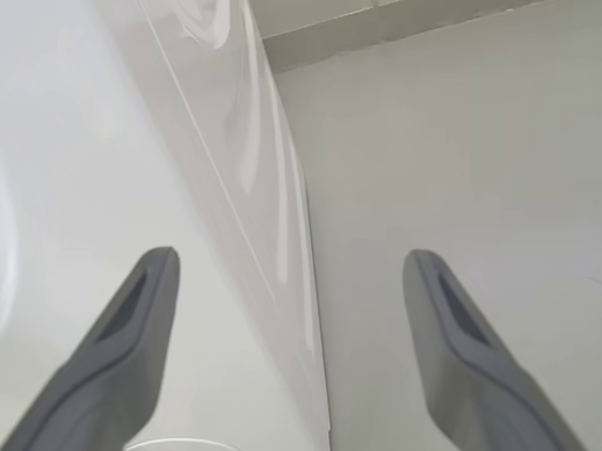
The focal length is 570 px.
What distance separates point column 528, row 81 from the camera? Around 86.5 cm.
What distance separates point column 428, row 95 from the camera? Around 90.9 cm.
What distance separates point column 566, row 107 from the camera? Around 80.0 cm.
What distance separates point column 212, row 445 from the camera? Around 42.8 cm.
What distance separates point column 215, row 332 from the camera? Around 33.8 cm.
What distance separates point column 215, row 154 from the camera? Around 33.0 cm.
